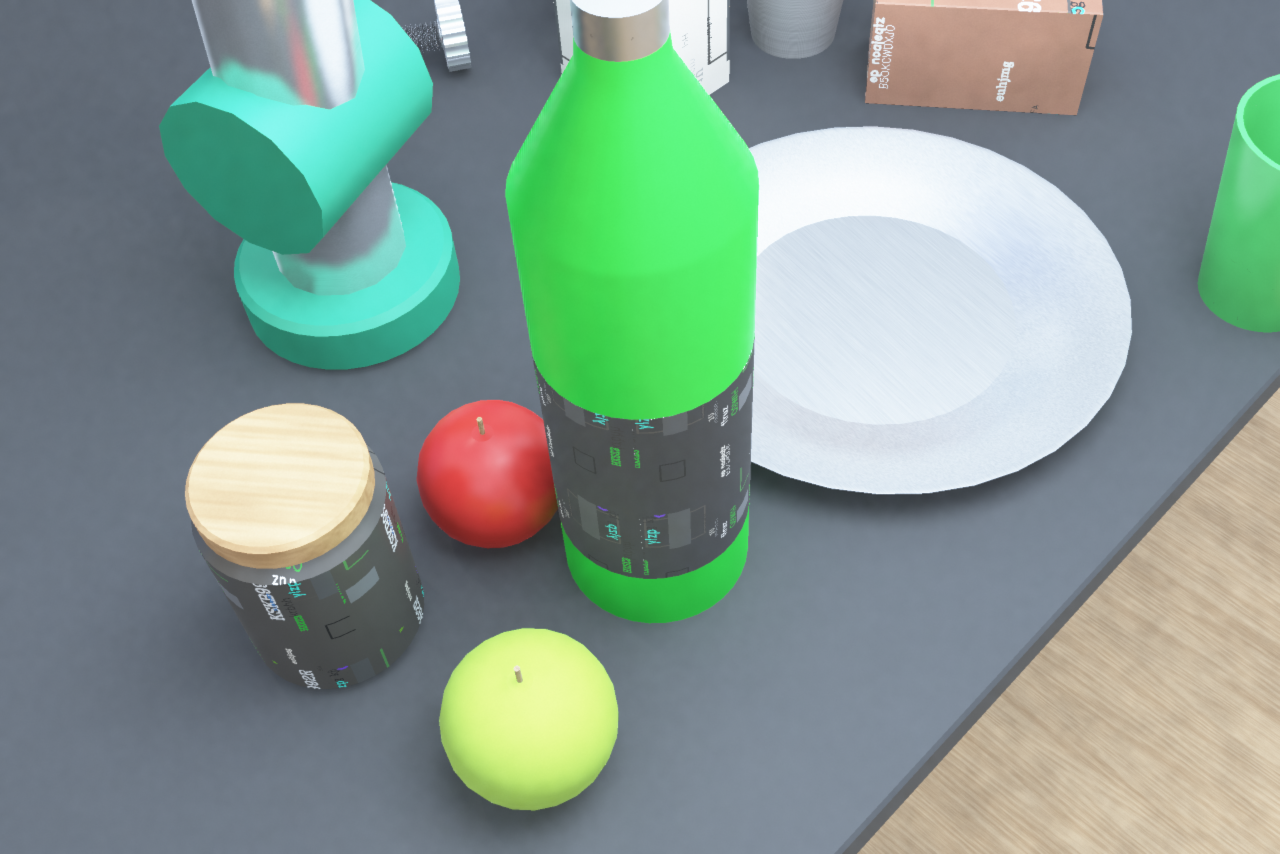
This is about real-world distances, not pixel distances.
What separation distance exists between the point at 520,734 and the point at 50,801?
22.2cm

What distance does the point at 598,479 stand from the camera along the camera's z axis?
0.542 m

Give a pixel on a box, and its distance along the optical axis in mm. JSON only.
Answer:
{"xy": [982, 53], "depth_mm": 799}

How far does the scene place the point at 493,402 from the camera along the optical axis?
0.635 m

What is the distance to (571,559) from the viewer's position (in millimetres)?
627

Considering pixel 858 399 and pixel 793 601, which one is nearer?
pixel 793 601

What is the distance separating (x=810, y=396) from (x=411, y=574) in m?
0.227

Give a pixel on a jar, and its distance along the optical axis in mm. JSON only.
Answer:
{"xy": [306, 544], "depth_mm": 525}

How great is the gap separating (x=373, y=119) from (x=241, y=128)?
66 mm

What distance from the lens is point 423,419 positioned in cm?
70.6

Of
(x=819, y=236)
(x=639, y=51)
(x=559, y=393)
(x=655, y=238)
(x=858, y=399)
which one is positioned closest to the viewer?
(x=639, y=51)

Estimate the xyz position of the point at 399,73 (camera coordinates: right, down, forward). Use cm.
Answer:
(-11.6, -17.1, 65.4)

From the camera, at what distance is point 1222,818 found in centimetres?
135.3

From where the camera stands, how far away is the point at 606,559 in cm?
59.2

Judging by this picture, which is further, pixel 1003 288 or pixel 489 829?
pixel 1003 288

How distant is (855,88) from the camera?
850 mm

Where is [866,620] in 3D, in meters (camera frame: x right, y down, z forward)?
(0.104, 0.089, 0.623)

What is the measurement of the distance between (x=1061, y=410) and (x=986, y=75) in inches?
9.76

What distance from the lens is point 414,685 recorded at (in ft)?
2.012
